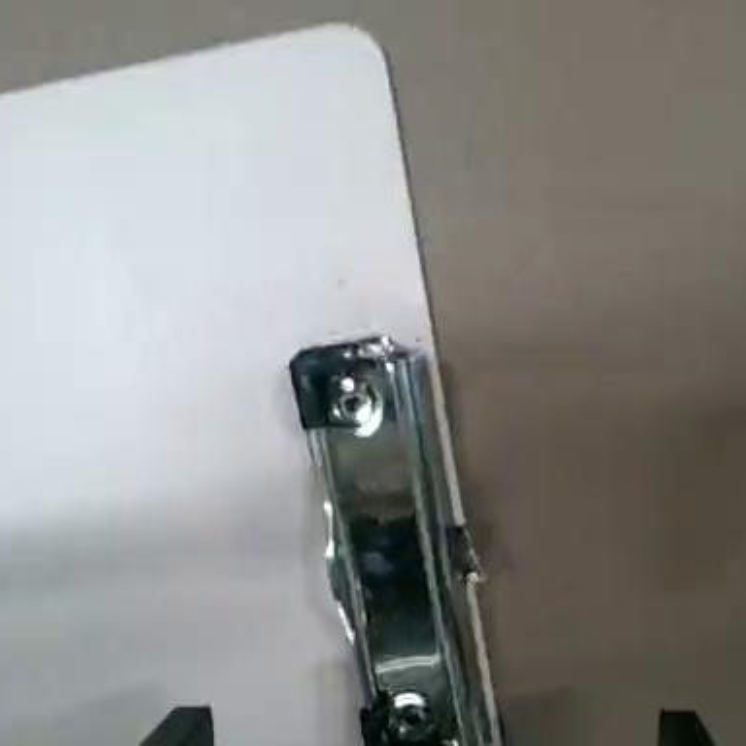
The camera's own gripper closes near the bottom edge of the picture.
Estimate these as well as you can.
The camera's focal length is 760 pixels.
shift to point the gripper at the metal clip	left: 8 millimetres, then up: 32 millimetres
